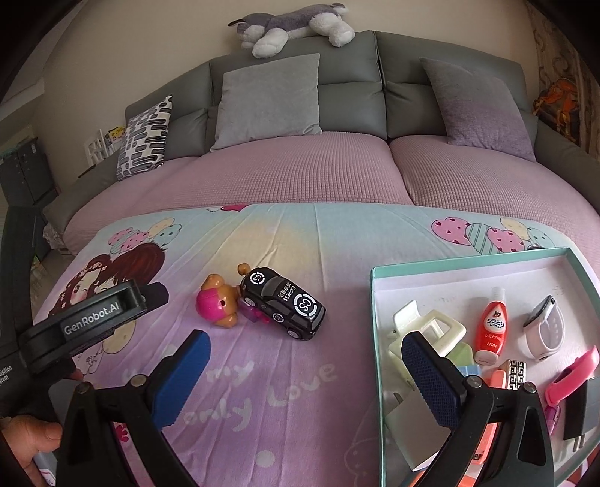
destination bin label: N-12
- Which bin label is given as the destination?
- The destination bin label is N-12.
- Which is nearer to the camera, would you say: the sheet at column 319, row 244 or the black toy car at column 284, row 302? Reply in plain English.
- The black toy car.
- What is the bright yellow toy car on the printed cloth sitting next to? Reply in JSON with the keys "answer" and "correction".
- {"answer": "a small brown and pink toy", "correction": "the toy car is black, not bright yellow"}
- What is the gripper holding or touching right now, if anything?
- Nothing
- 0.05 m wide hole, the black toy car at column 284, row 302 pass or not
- yes
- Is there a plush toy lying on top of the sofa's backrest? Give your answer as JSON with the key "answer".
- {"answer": "yes"}
